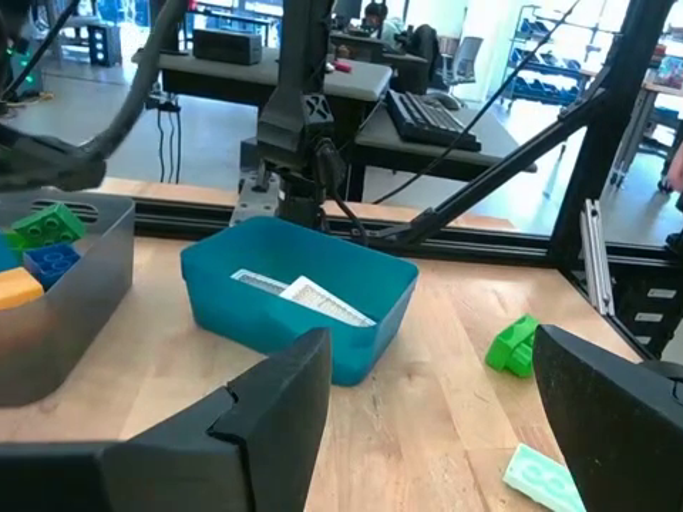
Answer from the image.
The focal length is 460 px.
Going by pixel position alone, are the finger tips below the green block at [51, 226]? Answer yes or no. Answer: Yes.
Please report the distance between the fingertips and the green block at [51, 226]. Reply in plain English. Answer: The green block at [51, 226] sits 0.413 meters from the gripper's fingertips.
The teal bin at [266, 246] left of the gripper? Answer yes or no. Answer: Yes
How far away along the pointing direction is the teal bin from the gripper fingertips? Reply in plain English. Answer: Looking down the gripper's axis, the fingertips are behind the teal bin by 0.360 meters.
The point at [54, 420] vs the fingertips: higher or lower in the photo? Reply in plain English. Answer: The point at [54, 420] is lower in the photo.
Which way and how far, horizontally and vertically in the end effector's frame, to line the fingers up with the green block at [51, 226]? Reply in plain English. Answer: The in-plane displacement from the gripper axis to the green block at [51, 226] amounts to 0.298 meters left and 0.051 meters down.
